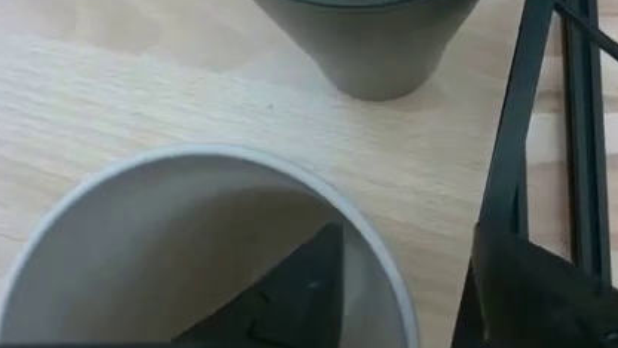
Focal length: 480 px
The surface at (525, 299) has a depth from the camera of 7.6 centimetres.
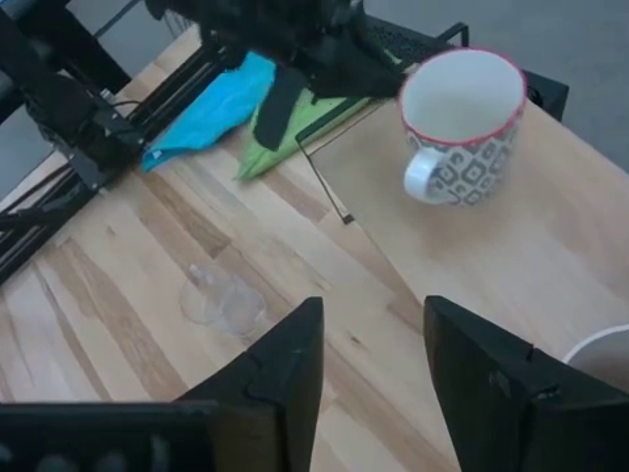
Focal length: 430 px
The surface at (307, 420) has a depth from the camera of 7.9 centimetres.
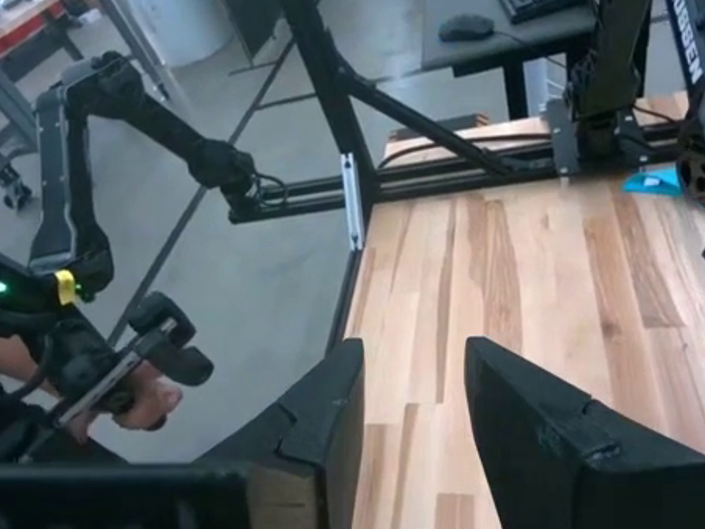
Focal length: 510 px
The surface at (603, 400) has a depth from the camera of 51.4 centimetres.
